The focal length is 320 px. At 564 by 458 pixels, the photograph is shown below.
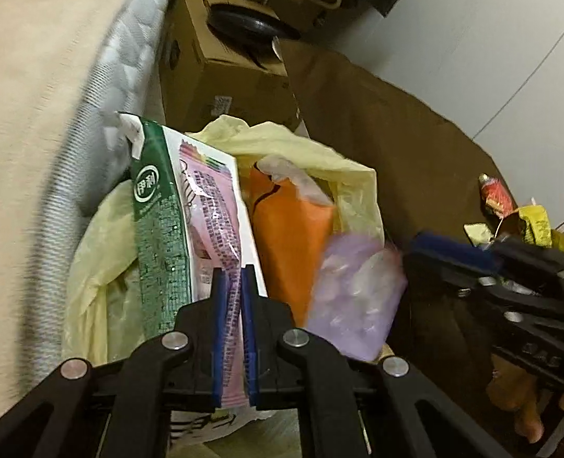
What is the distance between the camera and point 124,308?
0.116 metres

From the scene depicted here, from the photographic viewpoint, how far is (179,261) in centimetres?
12.1

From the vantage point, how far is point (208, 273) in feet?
0.398

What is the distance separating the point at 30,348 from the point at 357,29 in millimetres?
1680

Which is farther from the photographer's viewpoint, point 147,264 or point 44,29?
point 44,29

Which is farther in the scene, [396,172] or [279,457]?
[396,172]

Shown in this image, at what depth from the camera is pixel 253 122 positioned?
77.4 centimetres

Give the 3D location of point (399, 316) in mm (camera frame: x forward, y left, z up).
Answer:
(215, -86, -63)

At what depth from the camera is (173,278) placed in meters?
0.120

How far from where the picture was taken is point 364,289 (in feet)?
0.537

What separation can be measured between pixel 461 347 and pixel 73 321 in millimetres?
236

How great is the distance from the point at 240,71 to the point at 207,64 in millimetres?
79

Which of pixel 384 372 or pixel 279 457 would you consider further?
pixel 279 457

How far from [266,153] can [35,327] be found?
14.8 centimetres

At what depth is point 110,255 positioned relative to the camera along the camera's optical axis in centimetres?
12.3

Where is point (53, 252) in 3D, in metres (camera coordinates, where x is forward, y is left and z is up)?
(0.114, 0.099, -0.013)

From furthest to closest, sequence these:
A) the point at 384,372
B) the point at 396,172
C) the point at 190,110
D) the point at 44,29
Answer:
the point at 190,110
the point at 396,172
the point at 44,29
the point at 384,372

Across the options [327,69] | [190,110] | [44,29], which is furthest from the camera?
[190,110]

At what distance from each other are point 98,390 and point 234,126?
6.66 inches

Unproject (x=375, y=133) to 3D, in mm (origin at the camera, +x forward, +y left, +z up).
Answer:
(277, -88, 85)

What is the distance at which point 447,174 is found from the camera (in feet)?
1.100

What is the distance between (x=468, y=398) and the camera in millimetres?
177

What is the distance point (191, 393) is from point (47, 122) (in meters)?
0.150
